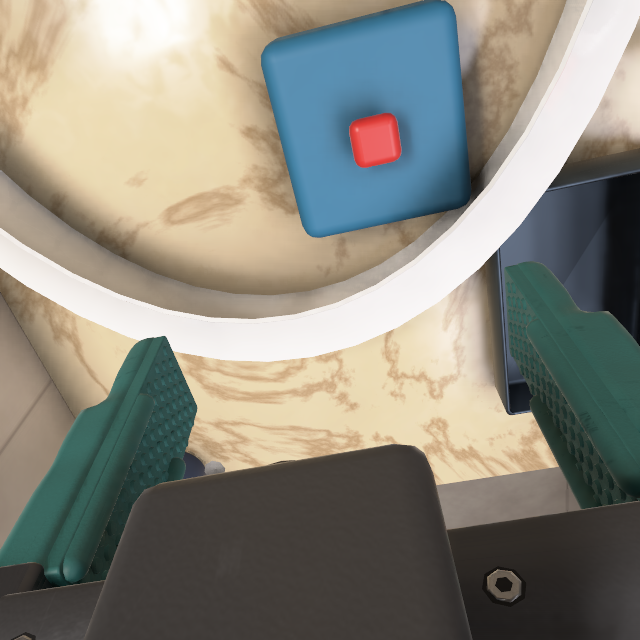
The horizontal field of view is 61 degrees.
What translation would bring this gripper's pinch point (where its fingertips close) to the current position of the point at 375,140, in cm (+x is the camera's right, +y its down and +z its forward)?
(3.0, -12.2, 19.5)

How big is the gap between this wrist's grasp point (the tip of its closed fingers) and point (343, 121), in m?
0.26

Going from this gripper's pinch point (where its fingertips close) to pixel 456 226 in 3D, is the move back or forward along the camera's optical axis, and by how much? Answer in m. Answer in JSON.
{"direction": "forward", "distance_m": 0.208}

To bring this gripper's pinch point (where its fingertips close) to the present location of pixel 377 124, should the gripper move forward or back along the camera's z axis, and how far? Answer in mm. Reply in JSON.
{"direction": "forward", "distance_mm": 191}

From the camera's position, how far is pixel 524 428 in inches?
23.24

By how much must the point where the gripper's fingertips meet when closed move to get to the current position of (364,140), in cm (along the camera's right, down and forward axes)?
(2.3, -12.2, 19.5)

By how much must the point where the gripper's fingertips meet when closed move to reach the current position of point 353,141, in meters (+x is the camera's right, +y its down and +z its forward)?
(0.016, -0.123, 0.198)

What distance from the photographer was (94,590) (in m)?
0.07

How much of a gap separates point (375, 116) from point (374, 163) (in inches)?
1.15

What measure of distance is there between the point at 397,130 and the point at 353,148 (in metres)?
0.03

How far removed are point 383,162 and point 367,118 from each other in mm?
30

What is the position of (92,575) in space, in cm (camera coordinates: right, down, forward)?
(-4.2, 4.7, 10.1)

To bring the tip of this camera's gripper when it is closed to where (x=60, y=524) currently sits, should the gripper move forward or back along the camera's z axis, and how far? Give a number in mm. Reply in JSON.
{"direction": "back", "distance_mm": 58}

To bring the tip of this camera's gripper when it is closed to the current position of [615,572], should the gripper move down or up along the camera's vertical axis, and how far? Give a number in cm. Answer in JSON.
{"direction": "down", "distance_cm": 2.2}

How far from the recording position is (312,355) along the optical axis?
0.45 m

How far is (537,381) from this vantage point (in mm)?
132

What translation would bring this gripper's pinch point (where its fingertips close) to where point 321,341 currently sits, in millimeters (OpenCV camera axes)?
(-4, 11, 274)

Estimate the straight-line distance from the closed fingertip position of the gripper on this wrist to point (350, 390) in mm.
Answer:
414

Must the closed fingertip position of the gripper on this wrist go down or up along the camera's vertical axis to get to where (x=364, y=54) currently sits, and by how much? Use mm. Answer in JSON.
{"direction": "up", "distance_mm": 177}

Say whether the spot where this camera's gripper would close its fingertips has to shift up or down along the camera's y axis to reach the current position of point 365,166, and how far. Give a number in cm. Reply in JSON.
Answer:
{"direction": "up", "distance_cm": 10.9}
